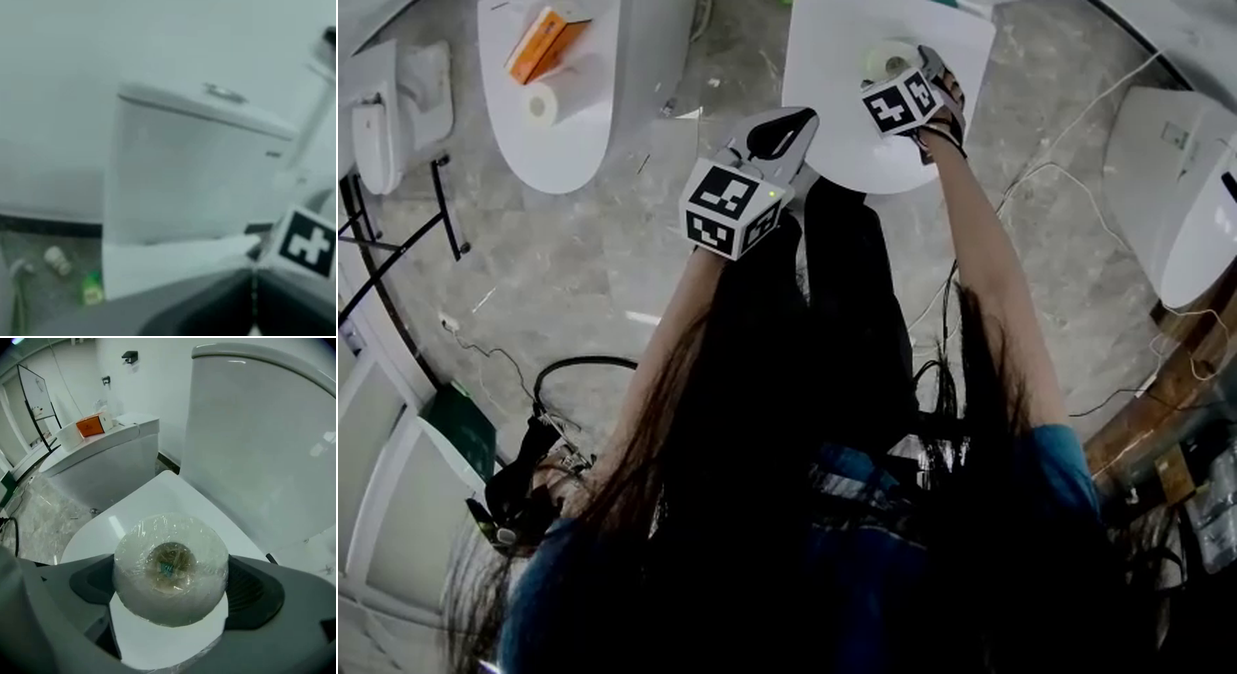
1. For this image, determine the depth of the white tank at pixel column 199, row 160. Answer in a sentence.
The camera is 37.0 centimeters from the white tank at pixel column 199, row 160.
2. Find the distance between point column 91, row 115 and the camera. Answer in a sentence.
It's about 66.0 centimeters away.
3. Point column 273, row 187 closer than point column 287, row 87? (Y/N)
N
